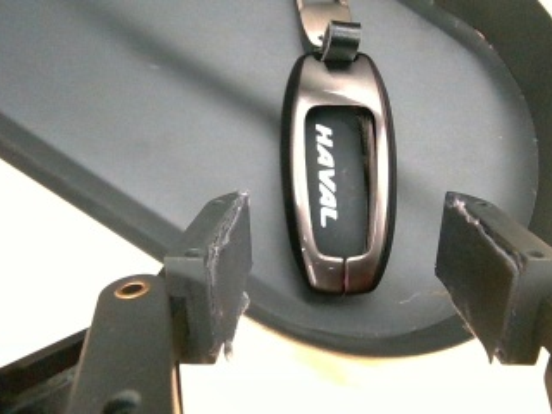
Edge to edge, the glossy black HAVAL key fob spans 1.6 inches.
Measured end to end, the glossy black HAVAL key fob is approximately 3.4 inches.
